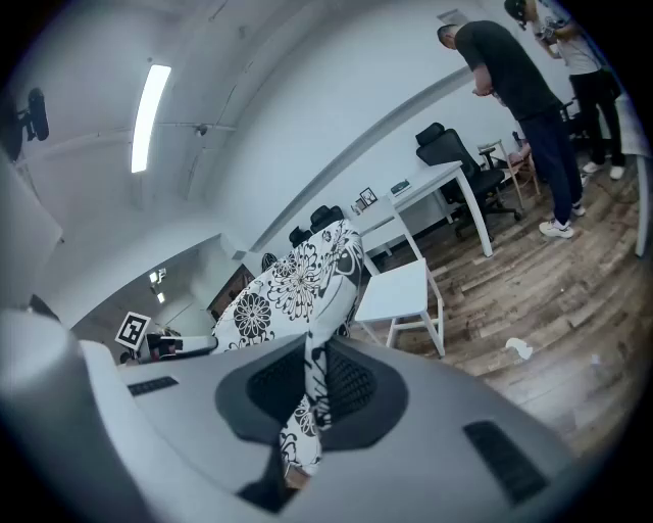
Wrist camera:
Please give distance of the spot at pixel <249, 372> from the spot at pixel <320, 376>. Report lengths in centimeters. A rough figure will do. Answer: 5 cm.
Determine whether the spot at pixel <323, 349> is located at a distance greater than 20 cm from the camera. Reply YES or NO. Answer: NO.
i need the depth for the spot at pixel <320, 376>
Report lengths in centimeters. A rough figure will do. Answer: 9 cm.
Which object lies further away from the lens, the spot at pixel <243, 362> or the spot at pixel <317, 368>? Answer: The spot at pixel <317, 368>.
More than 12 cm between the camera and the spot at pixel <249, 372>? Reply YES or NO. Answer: NO.
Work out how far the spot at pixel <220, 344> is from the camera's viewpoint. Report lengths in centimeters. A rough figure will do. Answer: 24 cm.
